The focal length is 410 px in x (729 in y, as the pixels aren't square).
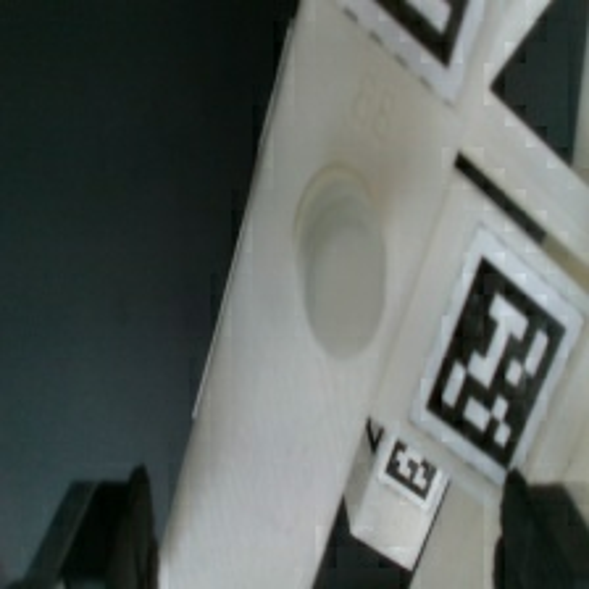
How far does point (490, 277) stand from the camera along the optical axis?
3.17 inches

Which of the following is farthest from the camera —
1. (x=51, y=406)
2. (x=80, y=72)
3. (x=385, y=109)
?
(x=51, y=406)

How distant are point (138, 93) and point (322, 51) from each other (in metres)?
0.119

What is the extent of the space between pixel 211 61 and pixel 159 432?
99 millimetres

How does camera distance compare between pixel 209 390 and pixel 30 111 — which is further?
pixel 30 111

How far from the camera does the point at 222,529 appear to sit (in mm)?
87

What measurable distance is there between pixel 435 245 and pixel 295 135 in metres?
0.029

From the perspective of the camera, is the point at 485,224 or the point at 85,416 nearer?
the point at 485,224

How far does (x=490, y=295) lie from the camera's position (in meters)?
0.081

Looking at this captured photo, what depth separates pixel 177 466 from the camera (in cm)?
19.9

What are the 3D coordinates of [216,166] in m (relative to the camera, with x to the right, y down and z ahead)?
(-0.034, -0.029, 0.172)

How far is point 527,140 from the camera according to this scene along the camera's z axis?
8.3cm

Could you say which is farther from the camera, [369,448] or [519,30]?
[369,448]

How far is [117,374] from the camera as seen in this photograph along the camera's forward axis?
0.189 meters

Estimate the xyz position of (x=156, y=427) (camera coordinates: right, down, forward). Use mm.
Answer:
(-66, 36, 195)

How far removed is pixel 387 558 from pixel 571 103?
14.5 centimetres

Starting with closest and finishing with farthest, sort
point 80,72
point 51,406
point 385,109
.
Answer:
1. point 385,109
2. point 80,72
3. point 51,406

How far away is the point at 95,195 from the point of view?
0.172 metres

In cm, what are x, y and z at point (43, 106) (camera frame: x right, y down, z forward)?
(-10.1, -4.1, 16.5)

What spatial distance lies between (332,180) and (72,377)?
0.162 meters

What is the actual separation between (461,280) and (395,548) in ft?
0.388

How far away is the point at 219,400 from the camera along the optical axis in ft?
0.269

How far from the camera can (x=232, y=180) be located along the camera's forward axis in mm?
173
